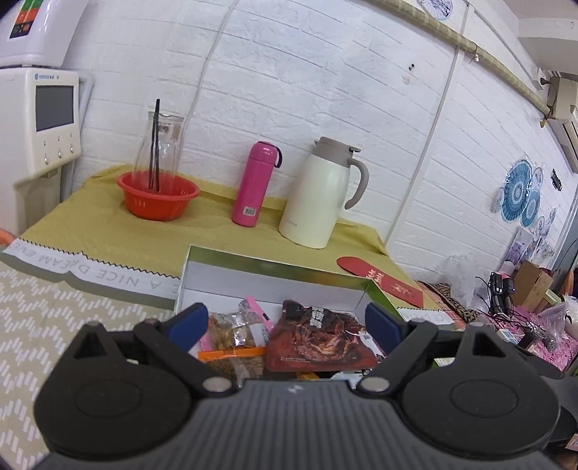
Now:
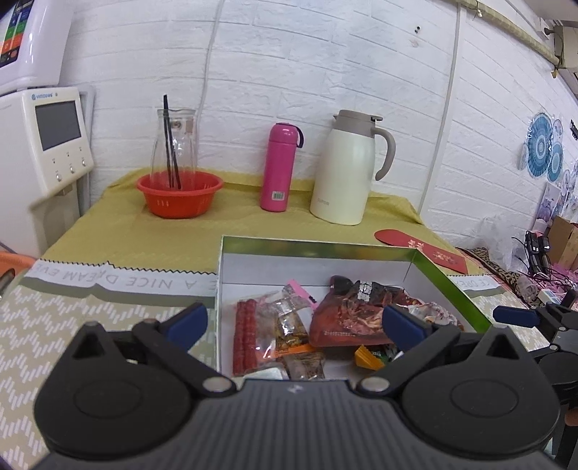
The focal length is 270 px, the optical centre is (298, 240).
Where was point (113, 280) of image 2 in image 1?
[85, 270]
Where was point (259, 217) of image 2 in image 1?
[228, 229]
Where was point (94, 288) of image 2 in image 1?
[67, 275]
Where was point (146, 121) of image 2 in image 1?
[137, 119]
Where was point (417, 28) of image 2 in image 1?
[412, 65]
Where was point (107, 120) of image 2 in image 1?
[100, 111]
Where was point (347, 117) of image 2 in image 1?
[327, 145]
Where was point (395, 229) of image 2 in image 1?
[358, 258]
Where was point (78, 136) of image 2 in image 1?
[71, 122]
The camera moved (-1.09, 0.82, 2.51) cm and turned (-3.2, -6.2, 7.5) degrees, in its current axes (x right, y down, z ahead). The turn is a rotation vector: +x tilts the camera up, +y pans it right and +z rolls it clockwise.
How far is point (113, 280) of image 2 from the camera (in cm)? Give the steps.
In image 1: (85, 270)
Lens distortion: too large to triangulate
Depth by eye ≈ 28.8 cm
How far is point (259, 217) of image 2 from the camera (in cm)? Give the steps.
In image 1: (228, 229)
Lens distortion: small
Without the rotation = (228, 229) rotated by (3.2, 6.2, -7.5) degrees = (256, 221)
Parallax in y = 221 − 217 = 4 px, too small to triangulate
Depth by eye ≈ 57.0 cm
